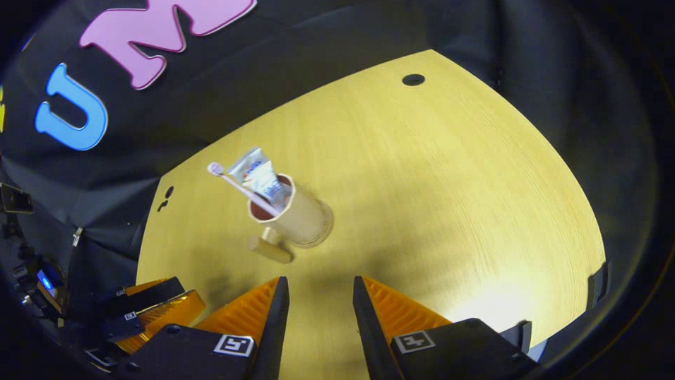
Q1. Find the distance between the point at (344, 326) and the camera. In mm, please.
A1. 264 mm.

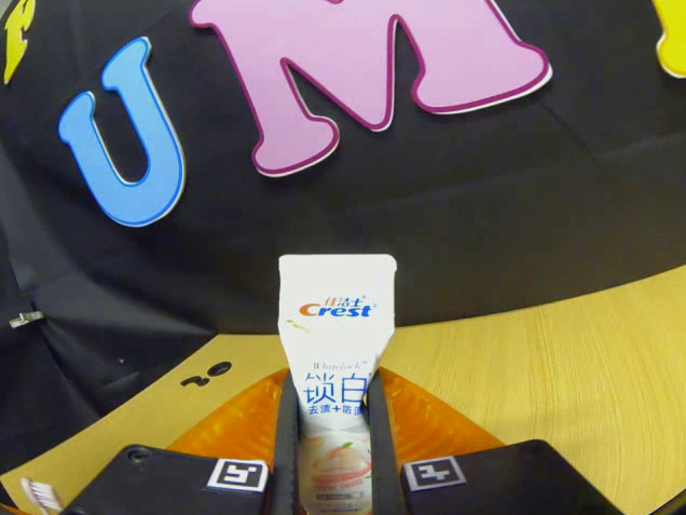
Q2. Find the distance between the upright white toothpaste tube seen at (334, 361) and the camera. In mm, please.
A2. 125 mm.

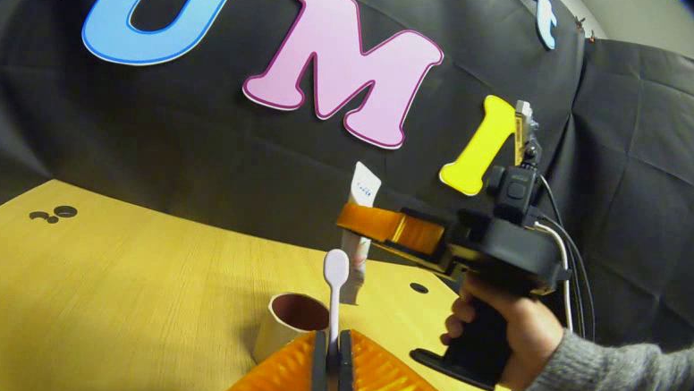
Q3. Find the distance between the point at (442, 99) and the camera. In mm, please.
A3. 613 mm.

